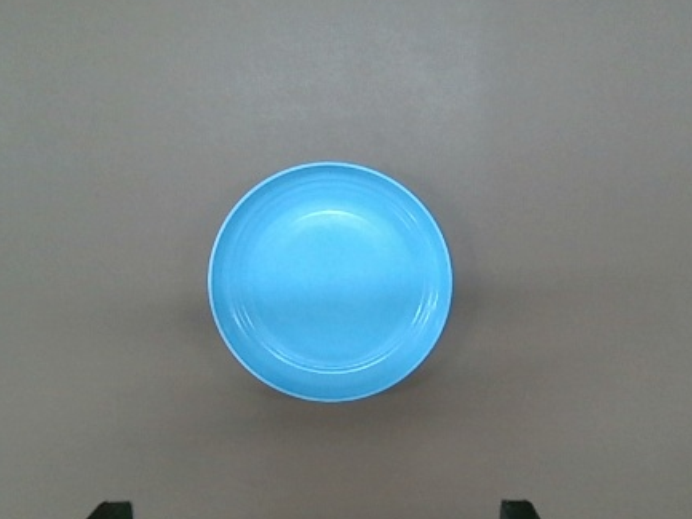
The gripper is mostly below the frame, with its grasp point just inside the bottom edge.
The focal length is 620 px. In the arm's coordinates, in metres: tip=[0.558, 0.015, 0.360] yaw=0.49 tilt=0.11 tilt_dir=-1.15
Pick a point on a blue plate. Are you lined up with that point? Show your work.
Blue plate: pixel (331, 283)
Spot straight below the gripper: (349, 270)
Error right in the image ≈ -0.015 m
Error up in the image ≈ -0.011 m
Image right, in the arm's axes = (cos(yaw), sin(yaw)) = (cos(0.49), sin(0.49)) = (0.882, 0.471)
Image up, in the arm's axes = (-sin(yaw), cos(yaw)) = (-0.471, 0.882)
Move = error right × image right + error up × image up = -0.015 × (0.882, 0.471) + (-0.011) × (-0.471, 0.882) = (-0.008, -0.017) m
New position = tip + move = (0.558, 0.015) + (-0.008, -0.017) = (0.550, -0.002) m
Distance to move = √((-0.008)² + (-0.017)²) = 0.019 m
Lined up (within 0.02 m)? 0.019 < 0.02, so yes
